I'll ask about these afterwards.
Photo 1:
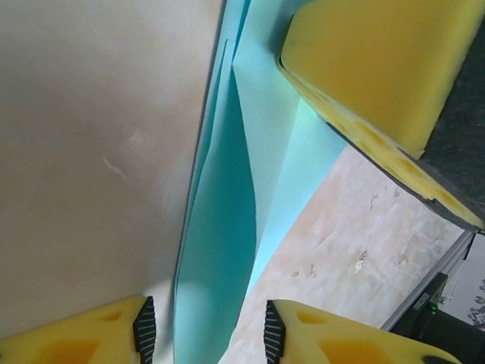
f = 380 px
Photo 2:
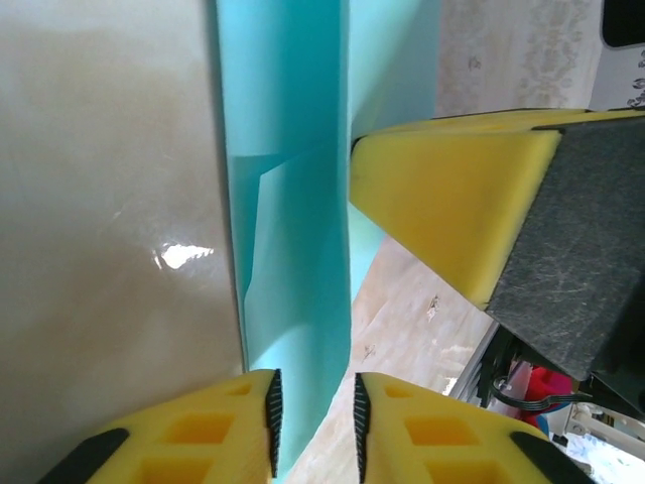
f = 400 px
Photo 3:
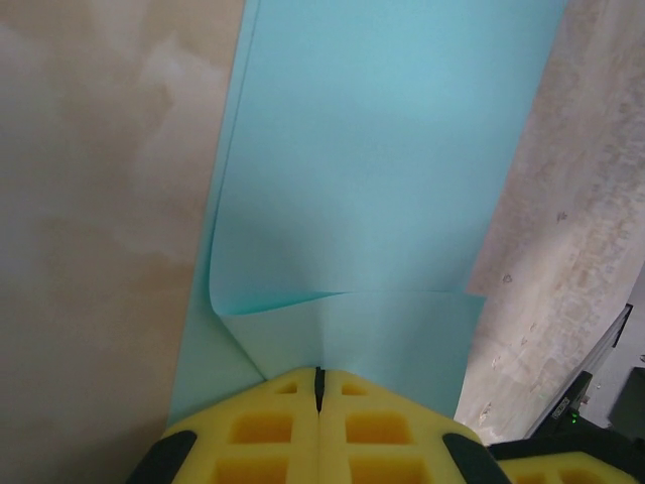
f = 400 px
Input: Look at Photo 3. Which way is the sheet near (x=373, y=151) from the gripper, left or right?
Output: right
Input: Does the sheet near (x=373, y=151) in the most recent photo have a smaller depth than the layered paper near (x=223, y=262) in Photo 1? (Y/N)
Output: Y
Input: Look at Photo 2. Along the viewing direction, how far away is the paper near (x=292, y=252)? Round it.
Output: 4 in
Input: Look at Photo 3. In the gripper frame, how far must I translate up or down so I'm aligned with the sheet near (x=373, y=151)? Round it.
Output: 2 in up
